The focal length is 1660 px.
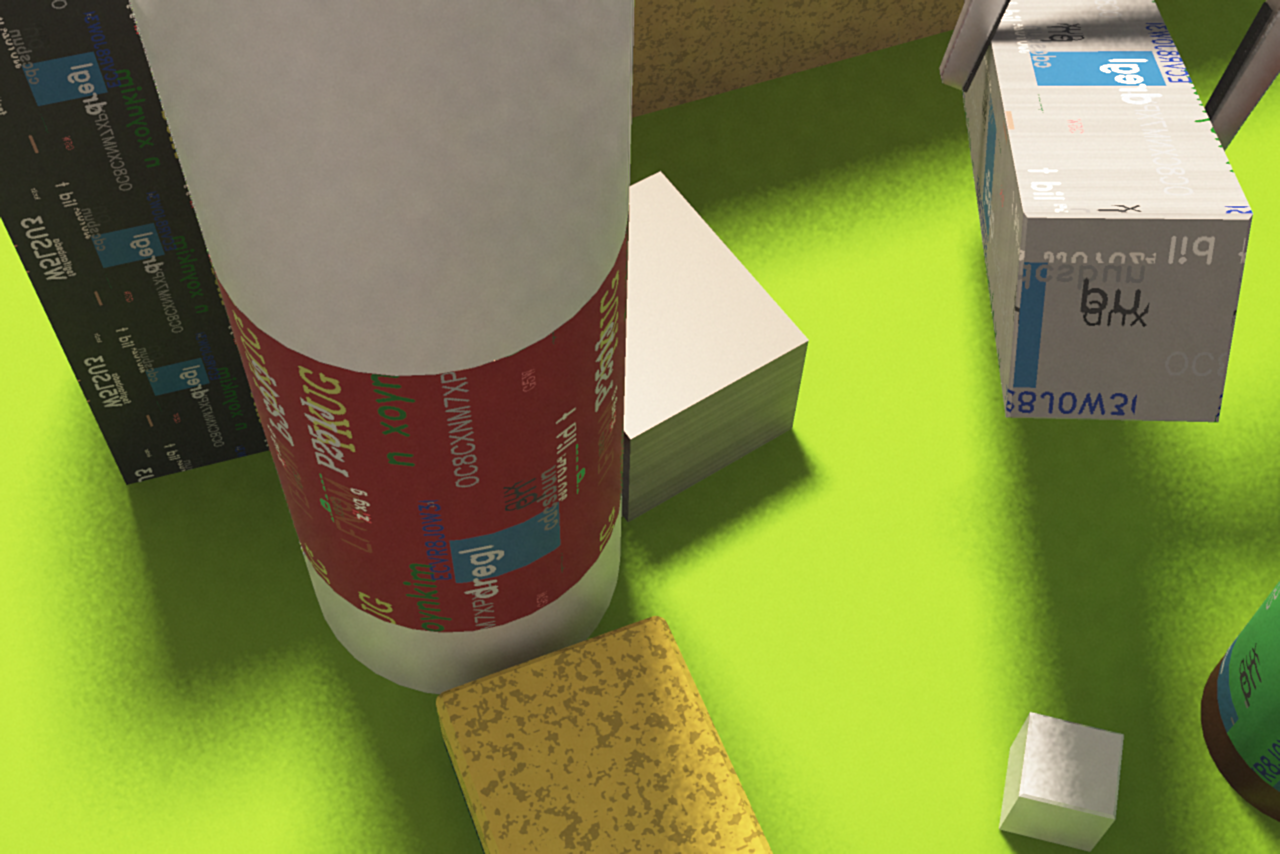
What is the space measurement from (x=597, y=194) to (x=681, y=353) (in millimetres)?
154

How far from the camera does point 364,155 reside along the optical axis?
0.269 m

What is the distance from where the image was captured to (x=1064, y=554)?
481 mm

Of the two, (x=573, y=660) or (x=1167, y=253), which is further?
(x=573, y=660)

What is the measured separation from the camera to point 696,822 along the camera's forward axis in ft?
1.326

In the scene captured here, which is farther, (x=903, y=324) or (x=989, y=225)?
(x=903, y=324)

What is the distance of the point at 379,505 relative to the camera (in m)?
0.367

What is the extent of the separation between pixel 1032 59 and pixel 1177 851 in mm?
209

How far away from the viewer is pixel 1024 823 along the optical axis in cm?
42.8

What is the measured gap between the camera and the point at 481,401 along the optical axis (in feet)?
1.096

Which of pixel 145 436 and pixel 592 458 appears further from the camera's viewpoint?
pixel 145 436

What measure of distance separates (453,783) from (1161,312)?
225 millimetres

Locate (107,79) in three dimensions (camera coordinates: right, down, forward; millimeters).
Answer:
(-115, -75, 359)

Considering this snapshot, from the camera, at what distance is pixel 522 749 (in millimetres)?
413

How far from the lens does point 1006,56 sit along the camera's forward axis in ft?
1.261

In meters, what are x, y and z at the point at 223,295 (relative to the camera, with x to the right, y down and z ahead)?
(-0.085, -0.027, 0.337)

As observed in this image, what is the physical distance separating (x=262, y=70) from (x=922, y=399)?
294 millimetres
